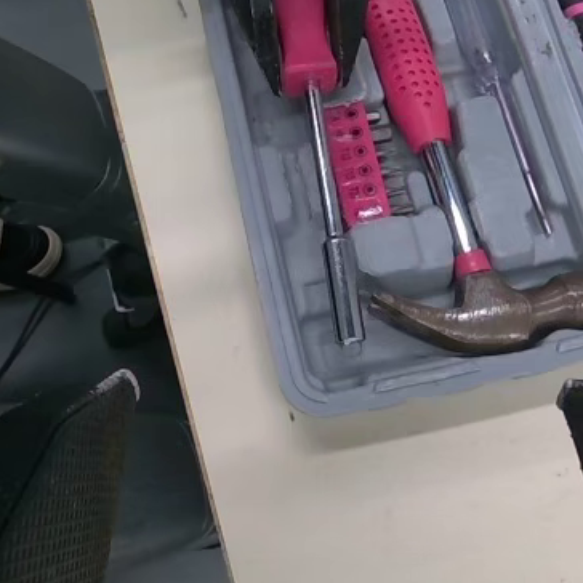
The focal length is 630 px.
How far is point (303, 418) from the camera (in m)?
0.211
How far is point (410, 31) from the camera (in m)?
0.229
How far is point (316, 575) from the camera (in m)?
0.201
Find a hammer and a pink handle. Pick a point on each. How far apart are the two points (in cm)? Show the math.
Hammer: at (494, 317), depth ~ 20.3 cm
Pink handle: at (402, 53), depth ~ 22.6 cm
Difference across the image ~ 10.0 cm
Depth difference = 22.6 - 20.3 = 2.3 cm
Total distance = sqrt(difference across the image**2 + depth difference**2) = sqrt(10.0**2 + 2.3**2) = 10.3 cm
